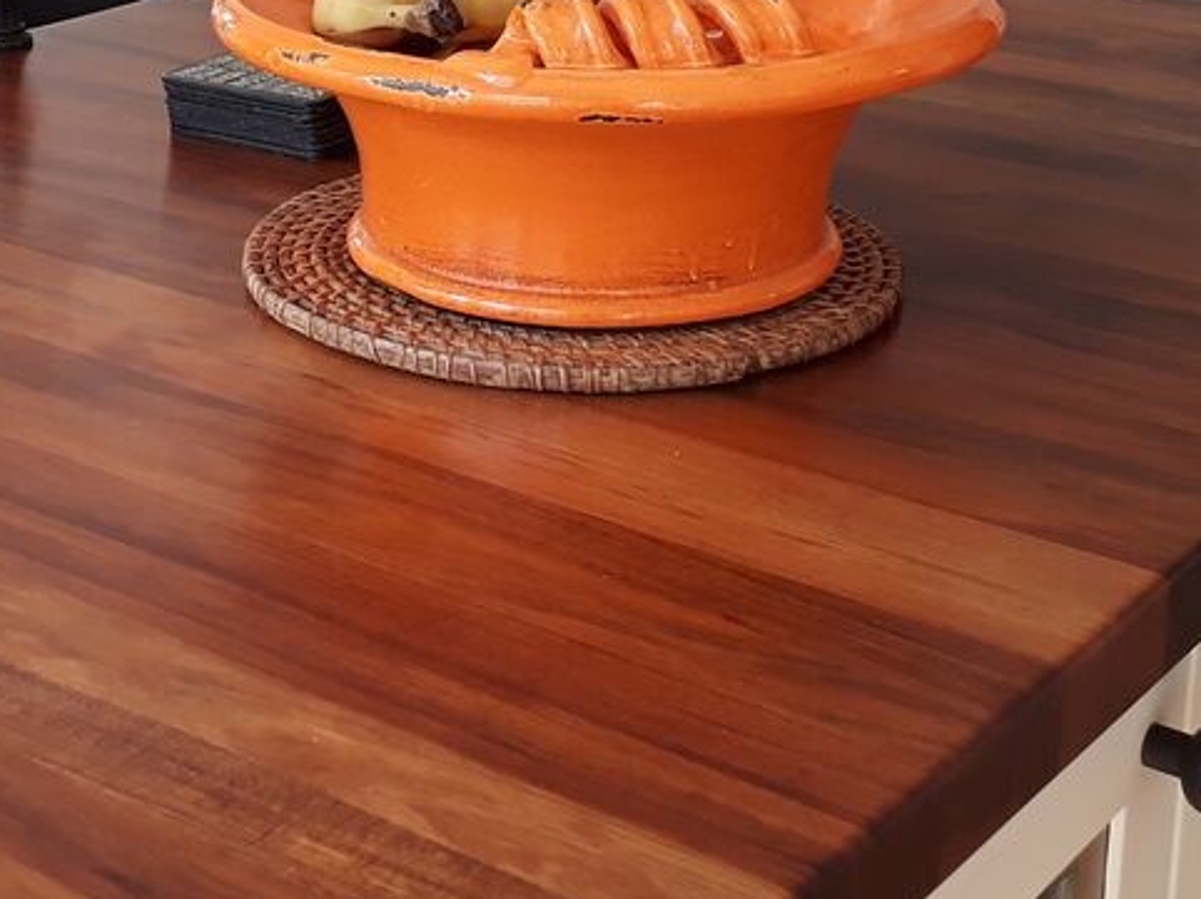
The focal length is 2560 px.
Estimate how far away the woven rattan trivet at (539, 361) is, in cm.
110.2
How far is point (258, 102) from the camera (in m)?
1.446
